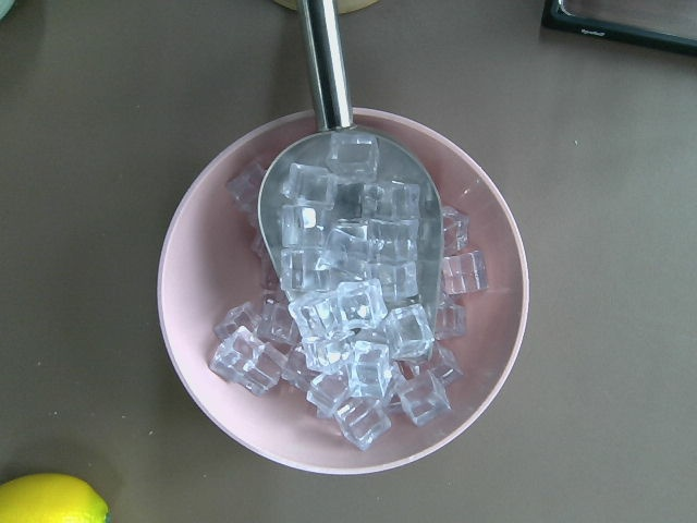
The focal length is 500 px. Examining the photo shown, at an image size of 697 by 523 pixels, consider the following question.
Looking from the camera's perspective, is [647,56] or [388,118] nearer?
[388,118]

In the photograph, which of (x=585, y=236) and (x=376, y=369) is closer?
(x=376, y=369)

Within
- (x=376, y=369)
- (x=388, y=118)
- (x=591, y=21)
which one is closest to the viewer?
(x=388, y=118)

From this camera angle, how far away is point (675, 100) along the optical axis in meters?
0.353

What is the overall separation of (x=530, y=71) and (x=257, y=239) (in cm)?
22.3

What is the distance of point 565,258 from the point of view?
1.190 feet

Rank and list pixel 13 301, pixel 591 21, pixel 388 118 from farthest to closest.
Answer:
1. pixel 13 301
2. pixel 591 21
3. pixel 388 118

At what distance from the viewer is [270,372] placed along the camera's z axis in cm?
31.0

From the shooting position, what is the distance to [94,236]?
0.367 meters

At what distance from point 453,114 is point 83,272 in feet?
0.955

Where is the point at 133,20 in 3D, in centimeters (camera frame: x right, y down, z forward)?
(-15.3, -16.9, 35.4)

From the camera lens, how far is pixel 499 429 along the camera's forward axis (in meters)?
0.374

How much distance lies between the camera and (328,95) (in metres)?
0.239

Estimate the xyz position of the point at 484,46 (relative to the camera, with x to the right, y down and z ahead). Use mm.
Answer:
(94, -149, 352)

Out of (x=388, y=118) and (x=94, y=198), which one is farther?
(x=94, y=198)

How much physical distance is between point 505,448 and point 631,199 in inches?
7.96

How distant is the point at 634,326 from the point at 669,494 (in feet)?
0.433

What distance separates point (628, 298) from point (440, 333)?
0.496ft

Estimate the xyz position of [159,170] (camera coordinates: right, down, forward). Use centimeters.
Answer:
(-13.7, -6.4, 36.2)

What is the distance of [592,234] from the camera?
1.184ft

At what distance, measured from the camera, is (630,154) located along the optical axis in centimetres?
35.6

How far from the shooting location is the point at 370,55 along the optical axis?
0.353 meters

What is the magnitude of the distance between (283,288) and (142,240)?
145 millimetres
